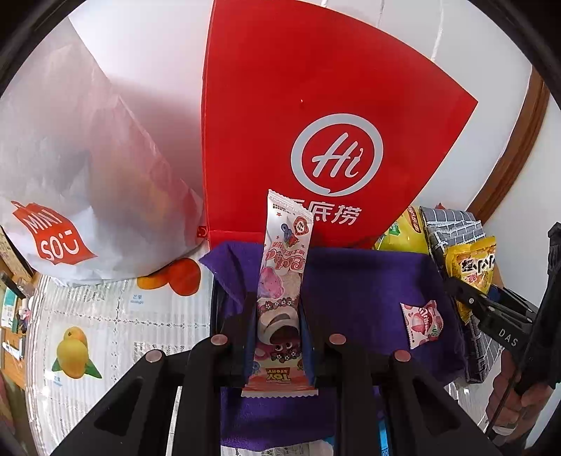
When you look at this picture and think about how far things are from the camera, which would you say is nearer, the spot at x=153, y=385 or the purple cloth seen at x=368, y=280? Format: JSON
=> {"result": "spot at x=153, y=385"}
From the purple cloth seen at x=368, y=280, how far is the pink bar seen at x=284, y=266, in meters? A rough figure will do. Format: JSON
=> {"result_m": 0.21}
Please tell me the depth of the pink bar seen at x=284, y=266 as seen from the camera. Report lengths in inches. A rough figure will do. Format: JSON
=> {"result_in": 4}
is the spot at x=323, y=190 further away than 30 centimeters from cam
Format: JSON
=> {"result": false}
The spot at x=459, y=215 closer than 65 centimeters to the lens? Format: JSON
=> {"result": true}
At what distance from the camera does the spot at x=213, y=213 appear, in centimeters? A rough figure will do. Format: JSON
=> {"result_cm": 21}
